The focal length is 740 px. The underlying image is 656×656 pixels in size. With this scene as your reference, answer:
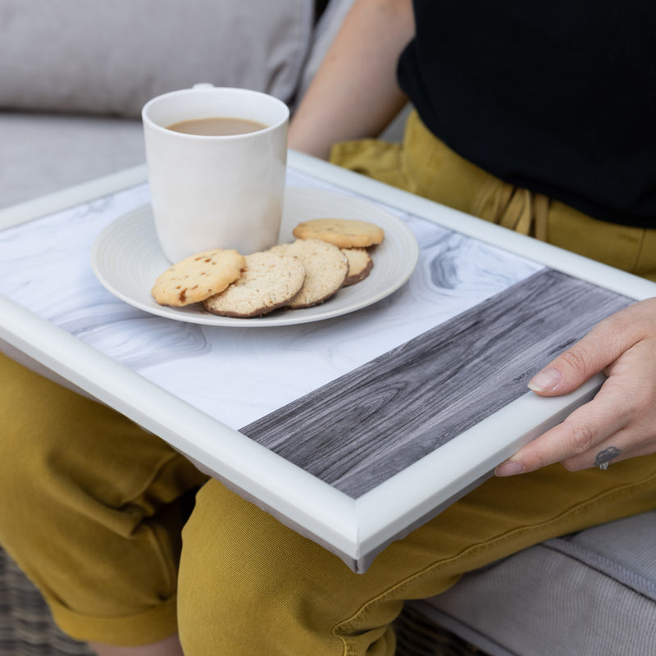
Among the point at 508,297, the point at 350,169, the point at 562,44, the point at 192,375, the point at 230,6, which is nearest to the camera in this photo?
the point at 192,375

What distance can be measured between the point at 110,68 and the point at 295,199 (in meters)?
0.73

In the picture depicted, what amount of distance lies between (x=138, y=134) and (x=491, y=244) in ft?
2.80

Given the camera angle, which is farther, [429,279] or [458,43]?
[458,43]

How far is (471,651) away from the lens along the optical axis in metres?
0.73

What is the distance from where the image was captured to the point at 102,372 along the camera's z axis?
0.46m

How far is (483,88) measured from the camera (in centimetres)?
74

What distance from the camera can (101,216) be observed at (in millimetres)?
670

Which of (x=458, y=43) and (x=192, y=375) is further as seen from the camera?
(x=458, y=43)

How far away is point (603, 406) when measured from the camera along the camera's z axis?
0.47m

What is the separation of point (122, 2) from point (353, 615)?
1.05 m

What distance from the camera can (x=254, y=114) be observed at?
603mm

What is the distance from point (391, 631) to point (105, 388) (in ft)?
1.20

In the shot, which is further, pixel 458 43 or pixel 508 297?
pixel 458 43

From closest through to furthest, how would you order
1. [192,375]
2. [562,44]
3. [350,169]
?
[192,375] < [562,44] < [350,169]

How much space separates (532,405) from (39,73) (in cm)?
111

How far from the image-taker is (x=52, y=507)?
67cm

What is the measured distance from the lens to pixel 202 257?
1.77ft

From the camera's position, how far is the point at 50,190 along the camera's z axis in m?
1.13

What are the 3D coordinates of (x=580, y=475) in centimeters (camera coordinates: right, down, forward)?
(21, 12, 62)

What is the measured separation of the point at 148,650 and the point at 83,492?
0.63 ft

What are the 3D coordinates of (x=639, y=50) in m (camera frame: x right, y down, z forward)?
(0.27, -0.24, 0.64)

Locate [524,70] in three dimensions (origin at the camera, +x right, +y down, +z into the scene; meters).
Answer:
(0.19, -0.25, 0.71)
